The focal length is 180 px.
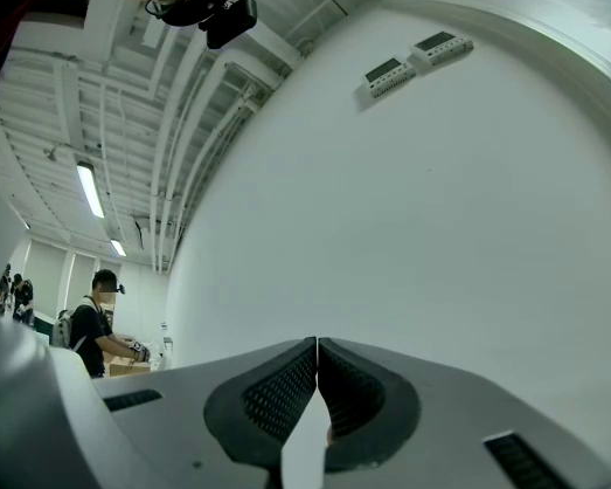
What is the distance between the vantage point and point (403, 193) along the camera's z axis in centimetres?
17.8

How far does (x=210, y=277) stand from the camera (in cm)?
65.6

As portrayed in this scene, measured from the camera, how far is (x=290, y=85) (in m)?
0.654

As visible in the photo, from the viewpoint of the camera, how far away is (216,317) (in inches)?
20.12

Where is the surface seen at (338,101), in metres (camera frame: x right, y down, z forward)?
(0.068, -0.318, 0.327)

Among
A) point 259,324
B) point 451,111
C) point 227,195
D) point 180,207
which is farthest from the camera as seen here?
point 180,207

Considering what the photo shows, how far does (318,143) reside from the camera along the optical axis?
332 mm

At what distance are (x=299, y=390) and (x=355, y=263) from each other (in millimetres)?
149

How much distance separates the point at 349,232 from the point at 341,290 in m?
0.074

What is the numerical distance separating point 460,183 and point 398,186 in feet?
0.221

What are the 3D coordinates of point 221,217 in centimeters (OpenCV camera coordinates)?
(-38.2, -12.5, 76.3)

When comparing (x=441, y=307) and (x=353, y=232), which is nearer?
(x=441, y=307)

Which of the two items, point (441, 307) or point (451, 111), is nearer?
point (441, 307)

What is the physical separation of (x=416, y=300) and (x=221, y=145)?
172.7 centimetres

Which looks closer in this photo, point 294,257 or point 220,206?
point 294,257

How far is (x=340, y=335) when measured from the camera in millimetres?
190

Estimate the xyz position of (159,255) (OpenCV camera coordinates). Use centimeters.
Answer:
(-278.5, 19.6, 286.1)

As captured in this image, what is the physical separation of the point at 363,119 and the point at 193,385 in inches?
14.13

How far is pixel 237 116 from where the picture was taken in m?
1.122

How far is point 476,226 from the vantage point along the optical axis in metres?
0.116

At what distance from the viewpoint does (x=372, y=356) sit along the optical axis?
7.4 cm

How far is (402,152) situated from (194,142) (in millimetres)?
1898

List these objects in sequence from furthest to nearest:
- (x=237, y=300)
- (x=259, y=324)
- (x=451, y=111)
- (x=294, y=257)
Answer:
(x=237, y=300)
(x=259, y=324)
(x=294, y=257)
(x=451, y=111)
